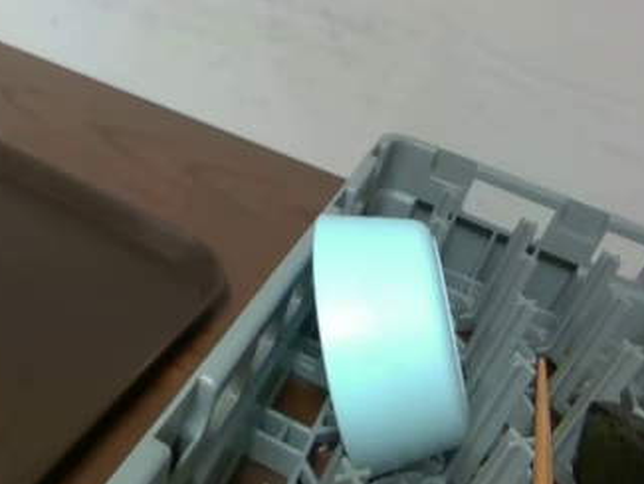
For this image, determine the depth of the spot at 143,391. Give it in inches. approx. 12.8 in
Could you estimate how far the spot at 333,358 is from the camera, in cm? approx. 24.2 cm
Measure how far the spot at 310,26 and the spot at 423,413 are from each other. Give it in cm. approx. 42.5 cm
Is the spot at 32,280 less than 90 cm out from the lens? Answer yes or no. yes
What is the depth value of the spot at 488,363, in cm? approx. 36.7 cm
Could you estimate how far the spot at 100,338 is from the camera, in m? approx. 0.342 m
